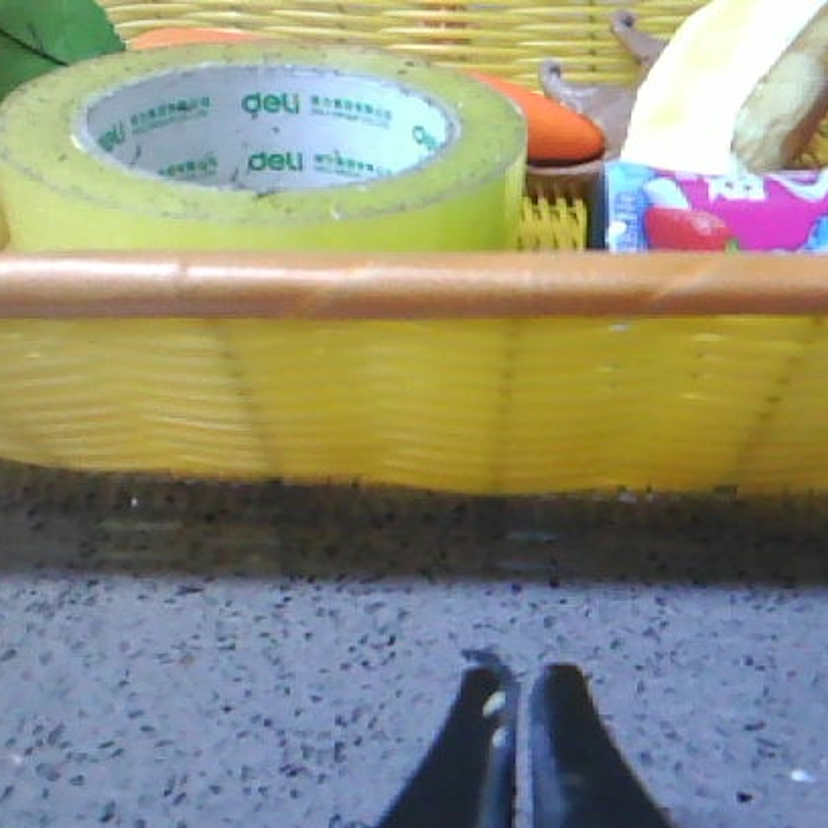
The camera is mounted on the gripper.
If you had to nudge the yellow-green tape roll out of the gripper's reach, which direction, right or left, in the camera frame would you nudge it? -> left
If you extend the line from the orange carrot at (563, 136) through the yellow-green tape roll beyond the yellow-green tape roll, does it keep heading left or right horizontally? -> left
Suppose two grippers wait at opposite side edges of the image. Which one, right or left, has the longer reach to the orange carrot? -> left
